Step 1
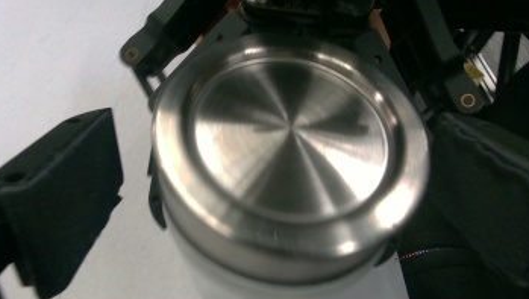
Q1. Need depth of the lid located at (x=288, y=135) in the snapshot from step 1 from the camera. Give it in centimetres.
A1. 8.1

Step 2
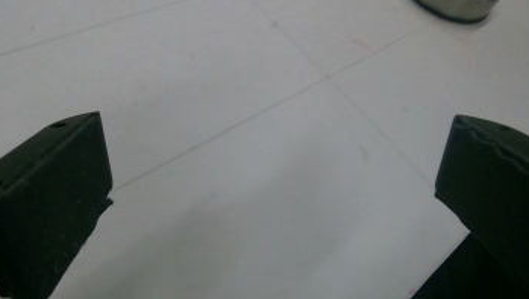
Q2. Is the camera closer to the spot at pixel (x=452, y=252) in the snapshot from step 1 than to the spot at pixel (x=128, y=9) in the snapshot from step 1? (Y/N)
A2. Y.

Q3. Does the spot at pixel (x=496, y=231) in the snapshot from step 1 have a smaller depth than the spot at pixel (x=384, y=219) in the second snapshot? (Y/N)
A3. Y.

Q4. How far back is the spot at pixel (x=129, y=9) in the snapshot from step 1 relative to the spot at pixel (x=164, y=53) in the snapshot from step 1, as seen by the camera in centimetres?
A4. 22.4

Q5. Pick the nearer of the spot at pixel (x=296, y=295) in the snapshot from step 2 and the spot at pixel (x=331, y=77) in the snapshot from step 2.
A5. spot at pixel (x=296, y=295) in the snapshot from step 2

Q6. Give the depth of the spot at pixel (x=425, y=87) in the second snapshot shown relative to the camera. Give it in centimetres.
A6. 20.7

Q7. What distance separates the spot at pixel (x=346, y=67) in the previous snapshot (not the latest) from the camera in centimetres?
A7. 9.5

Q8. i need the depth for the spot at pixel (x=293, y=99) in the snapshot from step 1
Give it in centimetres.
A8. 8.7

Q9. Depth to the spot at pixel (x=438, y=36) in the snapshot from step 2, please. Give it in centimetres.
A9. 23.6

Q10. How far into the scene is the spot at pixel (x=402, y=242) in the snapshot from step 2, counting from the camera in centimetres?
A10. 15.0

